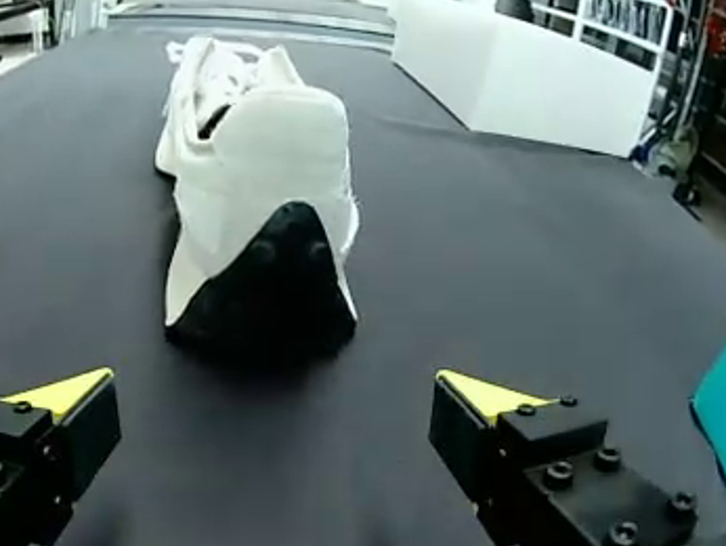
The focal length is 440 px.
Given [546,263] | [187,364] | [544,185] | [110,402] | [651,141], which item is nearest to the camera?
[110,402]

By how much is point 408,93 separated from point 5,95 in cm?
56.5

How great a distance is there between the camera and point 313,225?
0.155 metres

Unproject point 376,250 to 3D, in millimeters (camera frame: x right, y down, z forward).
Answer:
(9, -14, 281)

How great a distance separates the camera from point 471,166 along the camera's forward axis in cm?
42.2

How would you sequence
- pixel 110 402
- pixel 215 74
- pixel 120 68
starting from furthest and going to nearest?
pixel 120 68, pixel 215 74, pixel 110 402

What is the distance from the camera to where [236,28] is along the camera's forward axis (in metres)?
0.931

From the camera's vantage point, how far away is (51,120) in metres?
0.348

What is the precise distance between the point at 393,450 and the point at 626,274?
0.865 ft

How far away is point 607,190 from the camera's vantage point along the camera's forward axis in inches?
18.30

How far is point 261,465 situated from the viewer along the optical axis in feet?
0.511

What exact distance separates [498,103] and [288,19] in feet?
2.992

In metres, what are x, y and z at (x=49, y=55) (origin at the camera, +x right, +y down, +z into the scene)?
(-0.542, -0.377, 0.560)

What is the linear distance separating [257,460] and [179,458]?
30 mm

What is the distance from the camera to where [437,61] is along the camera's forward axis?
58.9 cm

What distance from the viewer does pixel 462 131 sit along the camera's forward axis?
50.9 centimetres

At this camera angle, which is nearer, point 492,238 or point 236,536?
point 236,536

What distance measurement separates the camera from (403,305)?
0.804 feet

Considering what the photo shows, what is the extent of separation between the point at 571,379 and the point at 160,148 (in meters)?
0.333

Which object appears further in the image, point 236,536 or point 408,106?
point 408,106

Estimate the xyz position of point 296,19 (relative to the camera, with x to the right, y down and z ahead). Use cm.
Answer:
(-17.3, -74.8, 114.5)

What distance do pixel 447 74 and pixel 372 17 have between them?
1.144 m

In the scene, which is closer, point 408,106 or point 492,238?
point 492,238
